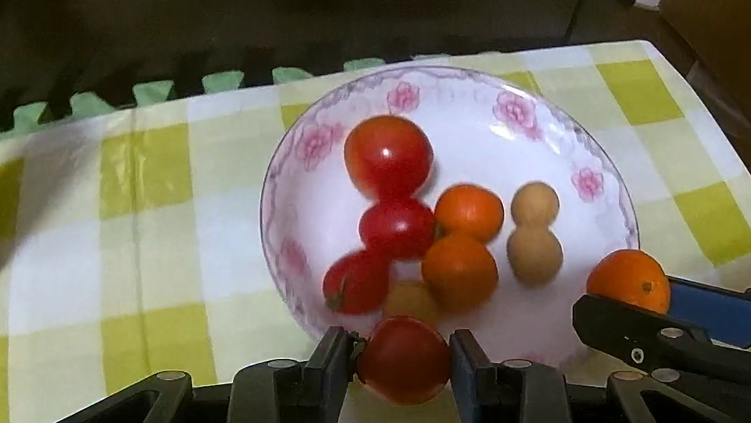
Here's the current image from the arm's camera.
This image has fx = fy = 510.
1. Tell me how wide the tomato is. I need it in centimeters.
The true width of the tomato is 2.6 centimetres.
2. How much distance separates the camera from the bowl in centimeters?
The bowl sits 27.6 centimetres from the camera.
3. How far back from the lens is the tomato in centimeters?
The tomato is at a depth of 14.1 centimetres.
